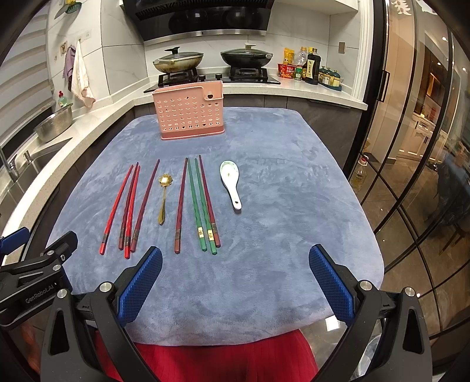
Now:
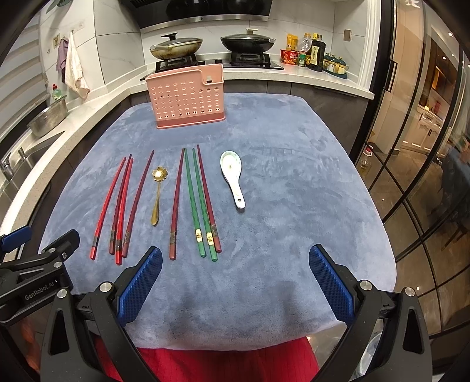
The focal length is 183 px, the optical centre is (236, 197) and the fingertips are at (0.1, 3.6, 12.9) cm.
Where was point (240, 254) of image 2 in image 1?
[237, 248]
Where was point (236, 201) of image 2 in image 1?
[233, 204]
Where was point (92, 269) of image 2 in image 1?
[101, 264]
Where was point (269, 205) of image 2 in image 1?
[262, 208]
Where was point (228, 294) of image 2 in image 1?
[225, 282]
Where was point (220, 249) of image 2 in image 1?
[219, 244]
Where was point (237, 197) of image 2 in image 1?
[235, 200]
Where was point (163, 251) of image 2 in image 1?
[168, 247]
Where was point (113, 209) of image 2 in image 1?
[122, 210]
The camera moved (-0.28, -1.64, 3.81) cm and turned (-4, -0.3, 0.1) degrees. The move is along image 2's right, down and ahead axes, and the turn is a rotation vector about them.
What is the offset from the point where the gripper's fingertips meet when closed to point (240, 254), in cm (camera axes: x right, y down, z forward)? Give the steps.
In image 1: (237, 248)
Lens distortion: small
Without the rotation = (237, 248) rotated by (4, 0.3, -0.1) degrees = (238, 234)
Disparity in y = 234 − 254 = -20 px
Pixels from centre = 234 − 197 = 37 px
Depth = (focal length × move down − pixels from centre × move ahead) ÷ disparity = (183 × (-1.64) − 37 × 3.81) ÷ (-20) = (-300.12 − 140.97) ÷ (-20) = -441.09 ÷ (-20) = 22.1 cm
Right of the camera ≈ 0.6 cm
Down from the camera ≈ 7.1 cm
From the fingertips = (right, down, depth) − fingertips = (0.6, 7.1, 22.1) − (0.1, 3.6, 12.9) = (0.5, 3.5, 9.2) cm
Between the fingers? no
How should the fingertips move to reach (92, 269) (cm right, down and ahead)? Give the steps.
In image 1: (101, 264)
Lens distortion: too large to triangulate
Depth by eye ≈ 19.6 cm
Right of the camera ≈ -21.8 cm
Down from the camera ≈ 11.0 cm
From the fingertips = (right, down, depth) − fingertips = (-21.8, 11.0, 19.6) − (0.1, 3.6, 12.9) = (-21.9, 7.4, 6.7) cm
Between the fingers? no
